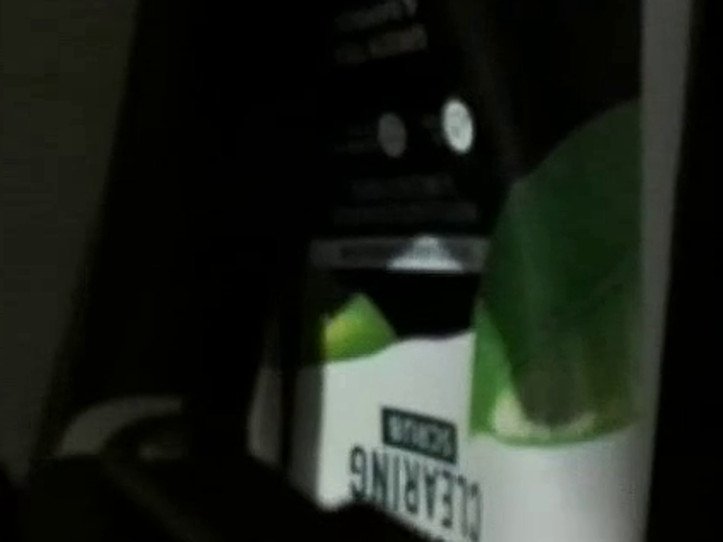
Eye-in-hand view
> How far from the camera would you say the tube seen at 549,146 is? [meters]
0.131 meters.
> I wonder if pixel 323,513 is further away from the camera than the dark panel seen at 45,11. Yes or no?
No.
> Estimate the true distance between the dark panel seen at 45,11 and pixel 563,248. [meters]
0.062 meters.
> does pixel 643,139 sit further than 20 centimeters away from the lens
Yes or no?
No.
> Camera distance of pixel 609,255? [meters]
0.130 meters.
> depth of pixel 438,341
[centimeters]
13.6 centimeters.
